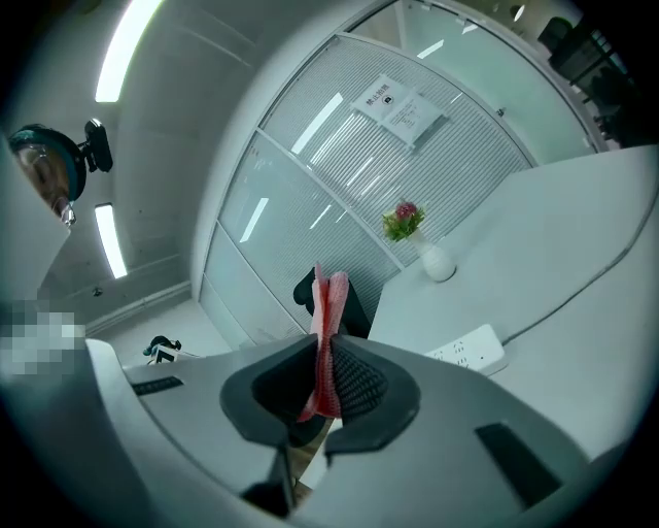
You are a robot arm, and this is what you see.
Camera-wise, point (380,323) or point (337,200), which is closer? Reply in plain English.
Looking at point (380,323) and point (337,200), the camera sits closer to point (380,323).
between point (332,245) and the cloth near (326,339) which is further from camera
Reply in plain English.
Of the pair point (332,245) and the cloth near (326,339), the one farther out is point (332,245).
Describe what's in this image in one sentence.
A fisheye view of a gripper holding a pinkish-red cloth beside a white table with a small vase of flowers and a power strip, in a room with glass partitions.
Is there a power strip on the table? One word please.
Yes
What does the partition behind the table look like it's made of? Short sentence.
It looks like glass panels in a light-coloured frame.
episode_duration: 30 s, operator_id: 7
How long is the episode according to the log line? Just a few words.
30 seconds
